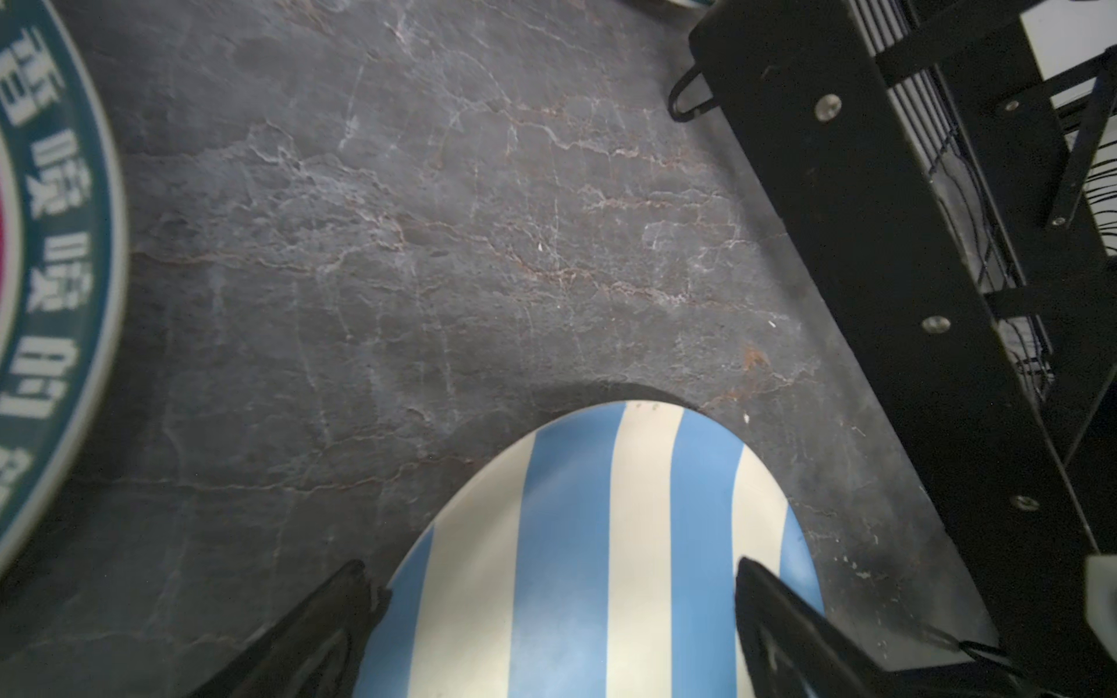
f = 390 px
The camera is 12 cm above the tabletop.
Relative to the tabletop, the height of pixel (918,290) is 6 cm.
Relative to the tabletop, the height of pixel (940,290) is 6 cm.
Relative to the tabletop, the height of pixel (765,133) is 3 cm.
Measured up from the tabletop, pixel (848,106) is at 6 cm.
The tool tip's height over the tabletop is 4 cm.
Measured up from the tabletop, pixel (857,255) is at 4 cm.
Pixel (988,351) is 7 cm above the tabletop.
